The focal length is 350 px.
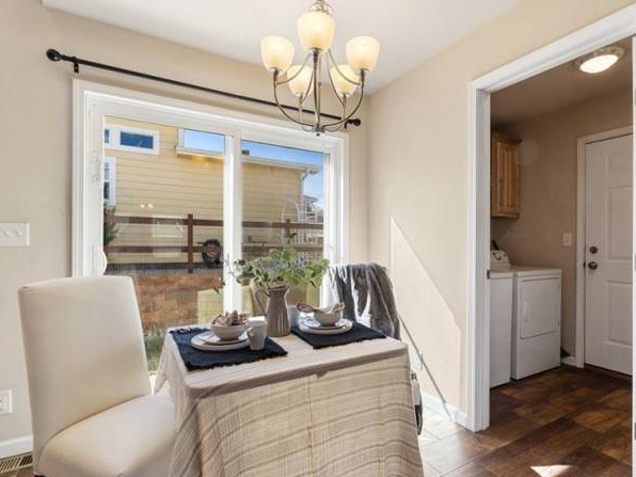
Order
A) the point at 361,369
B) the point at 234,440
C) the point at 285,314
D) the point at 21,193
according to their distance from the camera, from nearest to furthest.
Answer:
1. the point at 234,440
2. the point at 361,369
3. the point at 285,314
4. the point at 21,193

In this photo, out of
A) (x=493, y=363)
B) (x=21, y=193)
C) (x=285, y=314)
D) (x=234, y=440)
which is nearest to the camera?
(x=234, y=440)

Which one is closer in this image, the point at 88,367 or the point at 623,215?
the point at 88,367

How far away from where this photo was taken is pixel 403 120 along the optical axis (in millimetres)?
2798

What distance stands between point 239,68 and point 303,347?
215cm

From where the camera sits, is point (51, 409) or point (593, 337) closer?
point (51, 409)

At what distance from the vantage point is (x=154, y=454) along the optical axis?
124cm

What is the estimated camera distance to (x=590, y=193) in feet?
10.4

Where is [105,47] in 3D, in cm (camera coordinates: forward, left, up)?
(224, 129, 117)

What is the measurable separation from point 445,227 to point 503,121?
215 cm

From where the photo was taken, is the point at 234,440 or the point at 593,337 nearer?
the point at 234,440

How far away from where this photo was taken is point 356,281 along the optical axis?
2.10m

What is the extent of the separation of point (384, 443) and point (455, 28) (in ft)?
7.71

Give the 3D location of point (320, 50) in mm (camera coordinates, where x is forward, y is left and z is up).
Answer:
(1443, -16, 762)

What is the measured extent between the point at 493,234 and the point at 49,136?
13.4ft

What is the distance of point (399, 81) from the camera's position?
2852 mm

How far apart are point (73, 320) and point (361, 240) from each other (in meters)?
2.23

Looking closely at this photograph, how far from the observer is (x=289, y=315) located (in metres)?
1.64

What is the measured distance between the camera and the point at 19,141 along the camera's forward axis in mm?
2030

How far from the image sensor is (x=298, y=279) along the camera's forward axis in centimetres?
153

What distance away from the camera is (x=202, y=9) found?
209 centimetres

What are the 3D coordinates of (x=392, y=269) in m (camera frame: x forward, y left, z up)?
(2.90, -0.63, -0.26)

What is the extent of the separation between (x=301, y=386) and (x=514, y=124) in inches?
152
